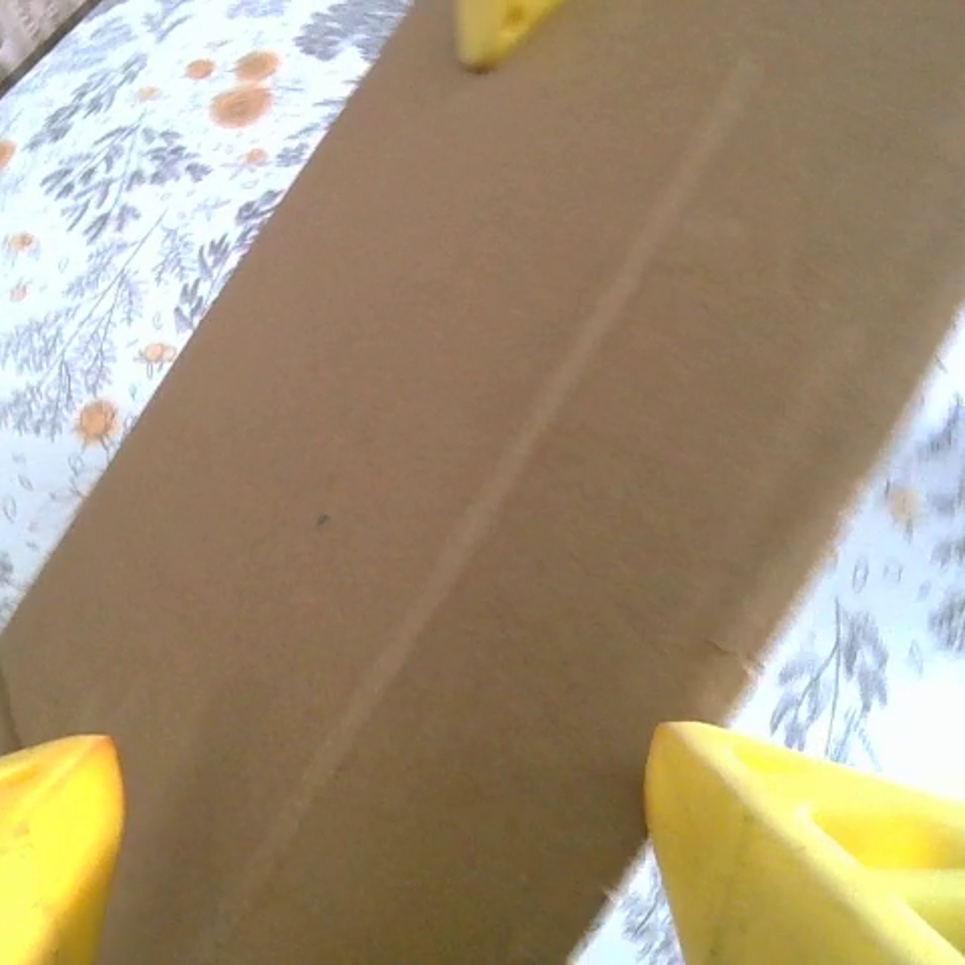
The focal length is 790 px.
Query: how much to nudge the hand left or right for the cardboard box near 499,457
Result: About 2.0 cm to the right, I think.
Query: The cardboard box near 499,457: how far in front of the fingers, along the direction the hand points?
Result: 5.1 cm or so.
